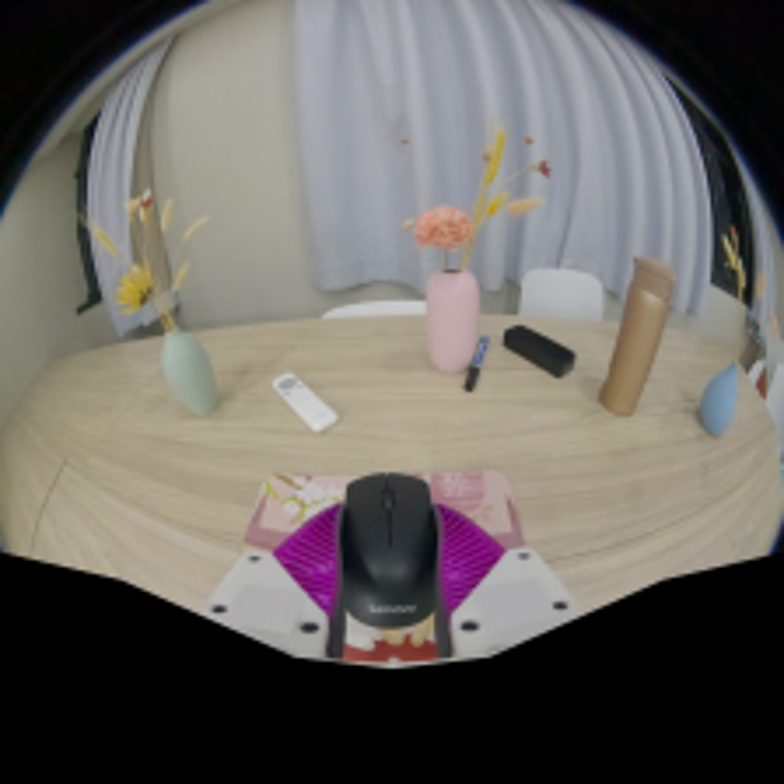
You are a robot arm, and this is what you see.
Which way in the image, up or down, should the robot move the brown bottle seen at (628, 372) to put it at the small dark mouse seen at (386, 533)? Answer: down
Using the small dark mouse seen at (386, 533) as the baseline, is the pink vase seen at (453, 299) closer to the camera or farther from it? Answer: farther
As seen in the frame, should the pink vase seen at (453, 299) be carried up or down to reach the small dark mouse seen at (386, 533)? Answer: down
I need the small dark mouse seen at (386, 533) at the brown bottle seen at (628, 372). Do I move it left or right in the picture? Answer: right
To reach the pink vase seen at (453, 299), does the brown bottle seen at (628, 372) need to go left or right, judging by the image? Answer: left
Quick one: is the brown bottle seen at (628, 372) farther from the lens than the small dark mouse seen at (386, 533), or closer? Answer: farther
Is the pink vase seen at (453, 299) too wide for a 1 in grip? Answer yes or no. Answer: yes
